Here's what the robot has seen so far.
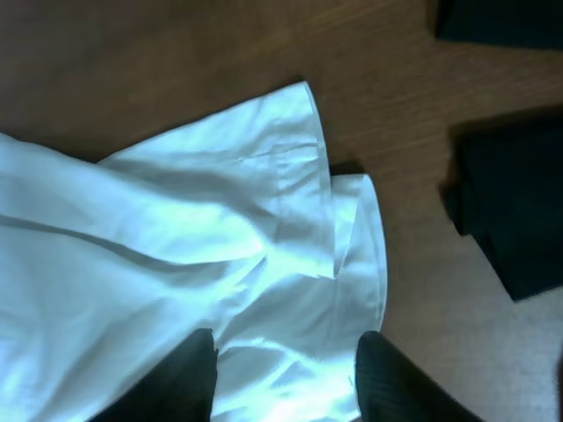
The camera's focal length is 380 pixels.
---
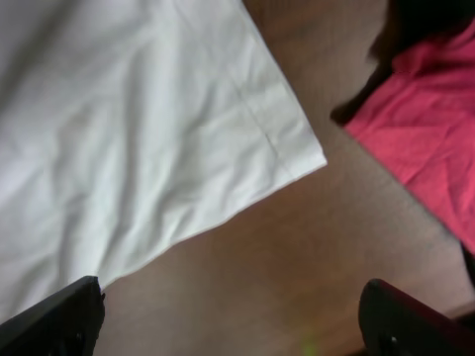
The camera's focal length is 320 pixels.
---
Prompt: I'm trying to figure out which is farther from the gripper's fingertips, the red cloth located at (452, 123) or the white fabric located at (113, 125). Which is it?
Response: red cloth

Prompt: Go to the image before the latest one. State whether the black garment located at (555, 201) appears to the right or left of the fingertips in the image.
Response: right

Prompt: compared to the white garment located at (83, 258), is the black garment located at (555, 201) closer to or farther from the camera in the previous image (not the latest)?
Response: closer

